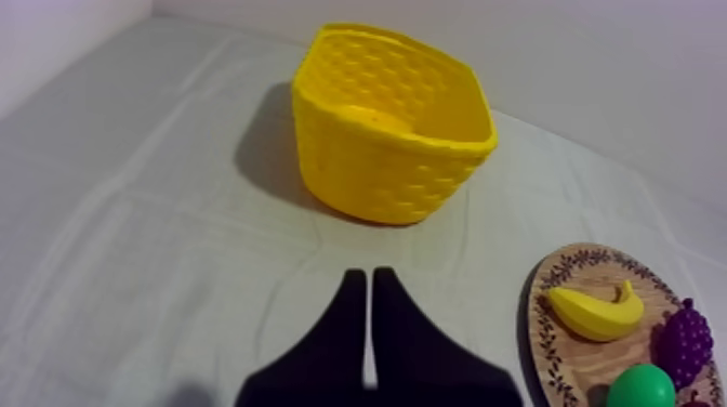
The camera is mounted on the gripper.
I'm wondering whether the yellow basket is less wide than 400 mm. Reply YES or NO. YES
How far does the yellow basket @ (379, 179) sit from the banana @ (593, 311)? Give it in millimeters. Reply in plain English. roughly 241 mm
